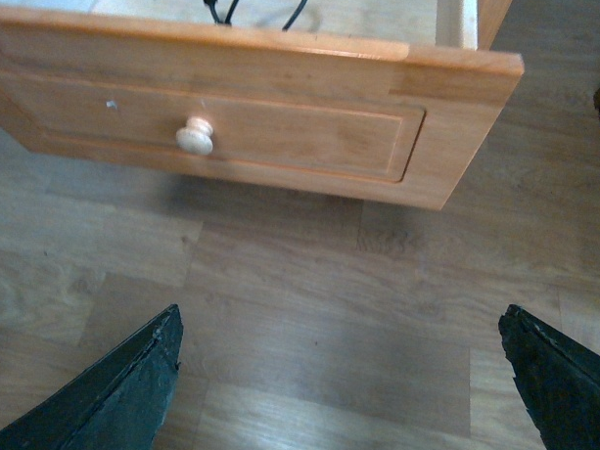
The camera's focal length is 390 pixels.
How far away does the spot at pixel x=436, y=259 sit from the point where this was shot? About 22.6 inches
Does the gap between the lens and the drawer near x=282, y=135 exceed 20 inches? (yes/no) No
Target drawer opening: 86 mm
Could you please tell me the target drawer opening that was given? 86 mm
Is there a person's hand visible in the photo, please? No, there isn't.
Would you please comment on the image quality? The image is somewhat soft and grainy, but the main objects are clear.
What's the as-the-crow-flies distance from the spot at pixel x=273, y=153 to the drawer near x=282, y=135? About 0.9 inches
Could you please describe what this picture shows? An open wooden drawer with a round knob and some dark cables inside is seen from above a wood-look floor, with two dark gripper fingers at the lower corners.
